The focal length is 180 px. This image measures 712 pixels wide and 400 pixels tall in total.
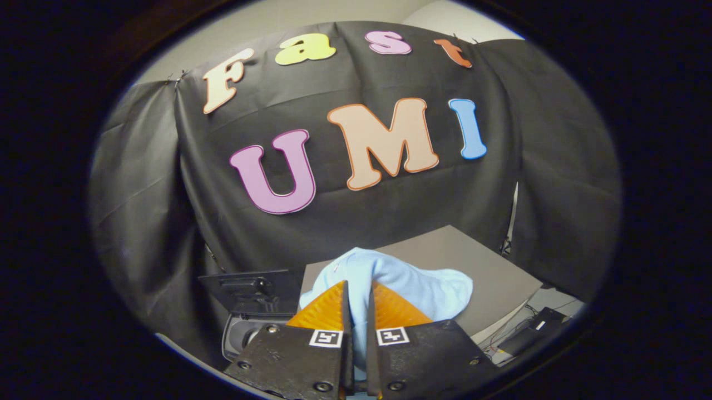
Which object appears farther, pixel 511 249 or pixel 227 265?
pixel 511 249

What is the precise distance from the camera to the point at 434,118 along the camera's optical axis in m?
0.530

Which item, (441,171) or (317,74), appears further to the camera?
(441,171)

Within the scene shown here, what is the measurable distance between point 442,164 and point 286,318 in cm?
79.2

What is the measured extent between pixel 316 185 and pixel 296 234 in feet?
0.778

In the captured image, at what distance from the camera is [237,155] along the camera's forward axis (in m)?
0.507

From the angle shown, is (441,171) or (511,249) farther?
(511,249)

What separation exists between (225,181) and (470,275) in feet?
2.671

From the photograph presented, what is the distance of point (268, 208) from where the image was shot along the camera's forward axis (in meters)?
0.613

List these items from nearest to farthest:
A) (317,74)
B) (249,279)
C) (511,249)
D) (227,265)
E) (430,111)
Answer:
1. (249,279)
2. (317,74)
3. (430,111)
4. (227,265)
5. (511,249)

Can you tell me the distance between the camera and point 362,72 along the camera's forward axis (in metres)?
0.450

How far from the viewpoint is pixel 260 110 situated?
451 millimetres

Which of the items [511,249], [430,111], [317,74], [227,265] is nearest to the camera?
[317,74]

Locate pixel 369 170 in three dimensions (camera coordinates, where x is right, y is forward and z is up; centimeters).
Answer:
(2.6, 55.9, 13.4)

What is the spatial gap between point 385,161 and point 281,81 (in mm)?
488

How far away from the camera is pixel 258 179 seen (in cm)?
56.0

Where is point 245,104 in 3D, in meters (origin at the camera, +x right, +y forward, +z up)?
(-0.401, 0.430, 0.409)

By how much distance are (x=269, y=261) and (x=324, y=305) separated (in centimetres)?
73.4

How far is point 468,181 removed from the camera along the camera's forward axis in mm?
639

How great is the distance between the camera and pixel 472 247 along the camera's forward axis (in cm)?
32.4

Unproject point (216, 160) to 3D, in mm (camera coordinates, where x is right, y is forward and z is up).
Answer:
(-554, 513, 205)

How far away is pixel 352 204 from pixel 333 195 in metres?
0.077

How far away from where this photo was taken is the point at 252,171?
0.542 meters
